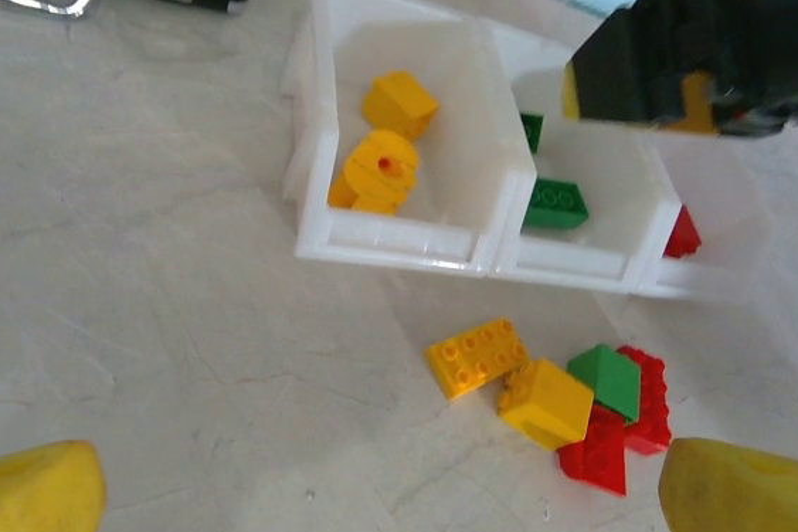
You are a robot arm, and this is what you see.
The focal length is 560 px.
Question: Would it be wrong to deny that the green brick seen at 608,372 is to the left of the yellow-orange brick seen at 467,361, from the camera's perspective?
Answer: no

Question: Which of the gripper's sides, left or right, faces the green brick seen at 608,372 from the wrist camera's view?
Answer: right

